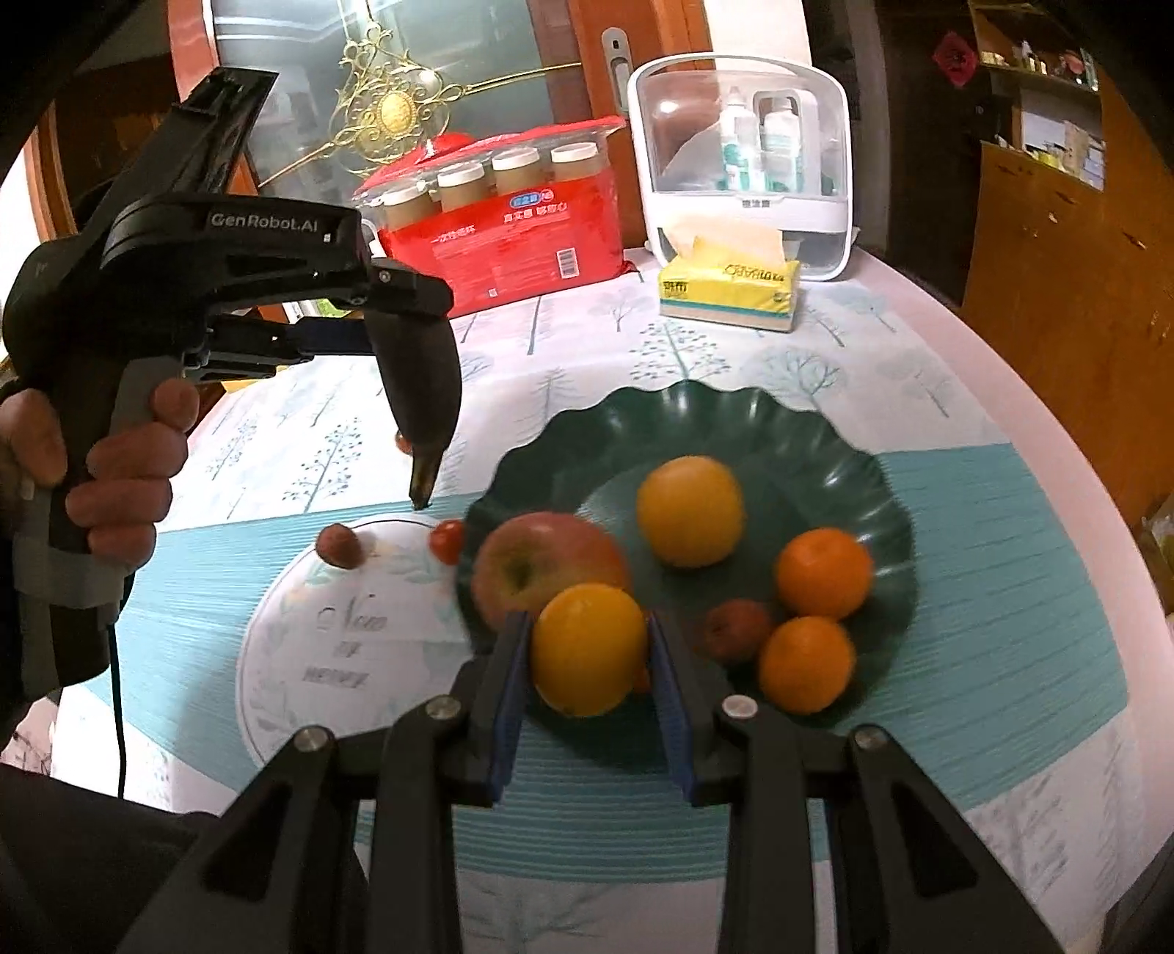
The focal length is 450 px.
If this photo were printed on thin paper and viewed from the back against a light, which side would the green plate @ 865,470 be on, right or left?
Left

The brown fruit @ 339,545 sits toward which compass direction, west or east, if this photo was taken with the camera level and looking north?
West

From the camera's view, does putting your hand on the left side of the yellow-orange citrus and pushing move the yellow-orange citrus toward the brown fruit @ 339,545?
No

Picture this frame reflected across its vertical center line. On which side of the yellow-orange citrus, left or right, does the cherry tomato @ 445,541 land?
Right

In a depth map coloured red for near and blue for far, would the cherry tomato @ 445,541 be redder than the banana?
No

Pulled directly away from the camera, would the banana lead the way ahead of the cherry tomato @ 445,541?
No

